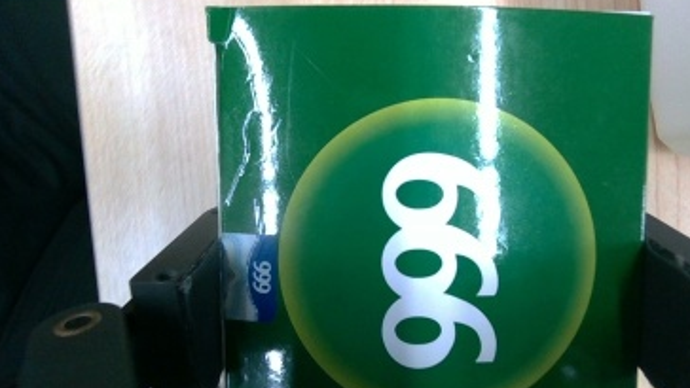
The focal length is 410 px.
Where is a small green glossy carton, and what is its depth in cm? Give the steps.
Pixel: (433, 127)
Edge pixels: (222, 214), (641, 214)
Span in pixels = 641 - 222 = 419 px
Physical span ≈ 7.7 cm
Distance = focal length * physical span / span in pixels = 410 * 7.7 / 419 = 7.5 cm
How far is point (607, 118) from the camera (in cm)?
7.3
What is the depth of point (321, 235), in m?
0.075
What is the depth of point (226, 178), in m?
0.074
